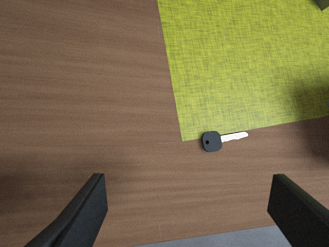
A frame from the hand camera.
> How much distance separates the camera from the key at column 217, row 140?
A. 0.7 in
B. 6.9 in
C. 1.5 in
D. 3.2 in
B. 6.9 in
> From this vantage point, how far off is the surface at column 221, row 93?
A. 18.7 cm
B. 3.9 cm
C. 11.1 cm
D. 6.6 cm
A. 18.7 cm
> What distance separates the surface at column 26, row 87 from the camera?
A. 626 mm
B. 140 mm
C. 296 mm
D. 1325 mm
B. 140 mm
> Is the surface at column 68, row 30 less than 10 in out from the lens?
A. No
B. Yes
B. Yes
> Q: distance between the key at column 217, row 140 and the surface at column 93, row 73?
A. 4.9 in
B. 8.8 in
A. 4.9 in
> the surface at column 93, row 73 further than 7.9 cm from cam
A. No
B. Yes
B. Yes
